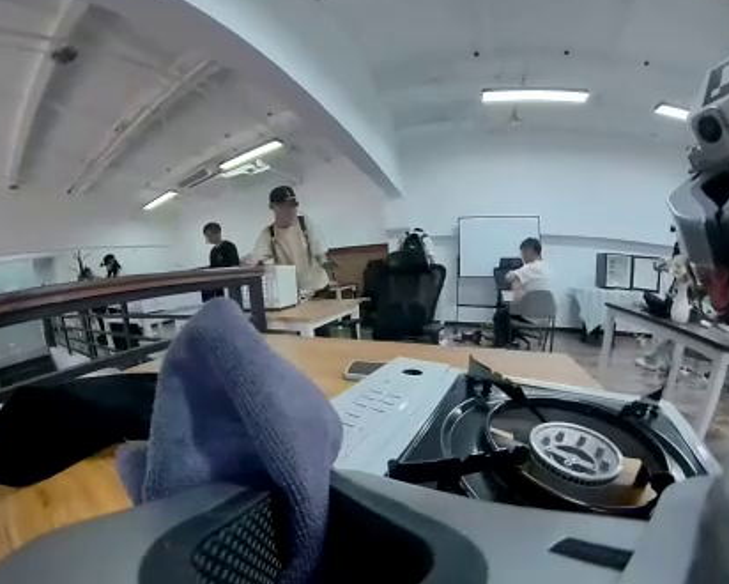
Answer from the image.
Question: Check whether the distance from the camera to the spot at (381, 121) is below 5m.
(a) No (b) Yes
Answer: b

Question: Compared with the spot at (209, 423), is the spot at (478, 121) closer to the camera?
(a) Yes (b) No
Answer: b

Question: What's the range from the camera to the spot at (358, 243)?
(a) 13.64m (b) 7.93m (c) 4.60m (d) 2.67m
Answer: c

Question: What distance is the spot at (301, 146) from the camera at?
(a) 2.58m (b) 1.61m (c) 4.15m
Answer: c

Question: Which object, the spot at (87, 340) or the spot at (135, 315), has more distance to the camera?
(a) the spot at (135, 315) (b) the spot at (87, 340)
Answer: b

